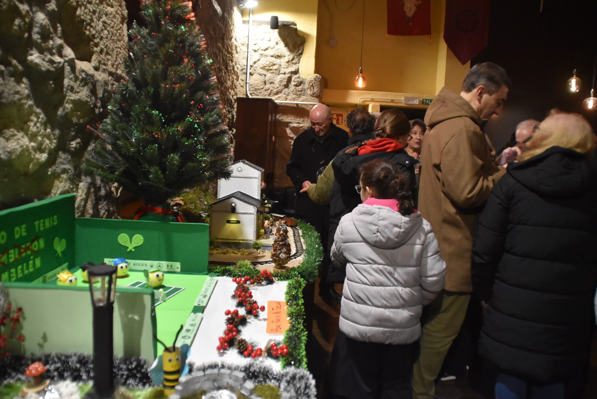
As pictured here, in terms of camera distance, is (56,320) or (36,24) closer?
(56,320)

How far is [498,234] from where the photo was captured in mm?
1583

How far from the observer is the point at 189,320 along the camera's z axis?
130cm

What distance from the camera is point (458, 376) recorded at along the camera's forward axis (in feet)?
7.85

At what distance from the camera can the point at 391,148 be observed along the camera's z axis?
2080 millimetres

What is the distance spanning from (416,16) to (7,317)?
22.0 feet

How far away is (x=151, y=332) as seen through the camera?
1.05m

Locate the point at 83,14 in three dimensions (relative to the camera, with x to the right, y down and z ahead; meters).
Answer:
(-0.88, -0.76, 1.70)

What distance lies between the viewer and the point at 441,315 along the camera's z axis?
1859 mm

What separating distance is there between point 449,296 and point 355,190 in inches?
29.4

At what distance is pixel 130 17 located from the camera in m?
3.13

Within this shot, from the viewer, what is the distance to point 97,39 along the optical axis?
182 cm

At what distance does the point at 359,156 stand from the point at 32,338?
1.55 meters

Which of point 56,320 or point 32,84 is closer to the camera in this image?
point 56,320

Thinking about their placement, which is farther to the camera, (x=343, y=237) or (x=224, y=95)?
(x=224, y=95)

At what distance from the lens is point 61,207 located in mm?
1564

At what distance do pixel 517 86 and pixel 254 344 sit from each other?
6.95 m

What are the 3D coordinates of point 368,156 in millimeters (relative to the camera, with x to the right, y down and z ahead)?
(350, -216, 2076)

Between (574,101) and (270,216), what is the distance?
609cm

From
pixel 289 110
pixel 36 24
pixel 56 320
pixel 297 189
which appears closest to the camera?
pixel 56 320

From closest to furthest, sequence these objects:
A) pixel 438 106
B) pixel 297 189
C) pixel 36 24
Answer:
pixel 36 24, pixel 438 106, pixel 297 189

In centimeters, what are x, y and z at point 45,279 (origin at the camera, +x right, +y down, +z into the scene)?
(-90, 28, 147)

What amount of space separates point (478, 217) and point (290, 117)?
4.33 meters
